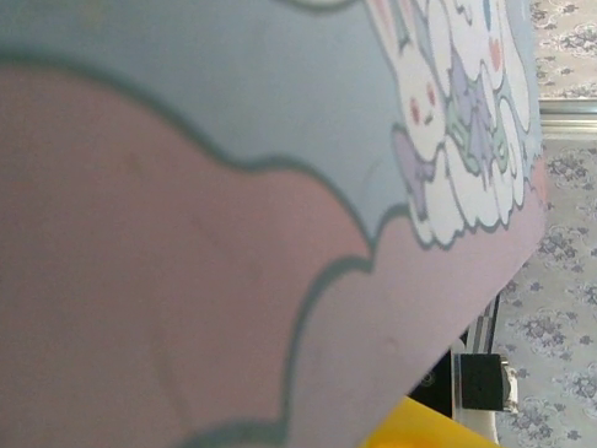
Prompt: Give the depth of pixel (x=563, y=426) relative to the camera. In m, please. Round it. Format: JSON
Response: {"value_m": 0.58}

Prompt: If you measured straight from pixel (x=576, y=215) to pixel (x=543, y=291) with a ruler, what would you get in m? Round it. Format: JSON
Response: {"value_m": 0.11}

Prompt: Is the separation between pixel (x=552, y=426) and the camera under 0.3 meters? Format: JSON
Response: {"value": false}

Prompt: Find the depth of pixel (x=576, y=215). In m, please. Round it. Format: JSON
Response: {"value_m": 0.66}

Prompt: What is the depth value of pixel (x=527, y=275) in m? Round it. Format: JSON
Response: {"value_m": 0.66}

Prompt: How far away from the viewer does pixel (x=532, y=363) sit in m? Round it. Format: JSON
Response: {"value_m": 0.62}

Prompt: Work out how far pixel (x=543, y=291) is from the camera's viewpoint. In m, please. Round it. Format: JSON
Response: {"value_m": 0.64}

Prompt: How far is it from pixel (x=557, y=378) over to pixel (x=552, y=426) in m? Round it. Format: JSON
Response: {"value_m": 0.06}

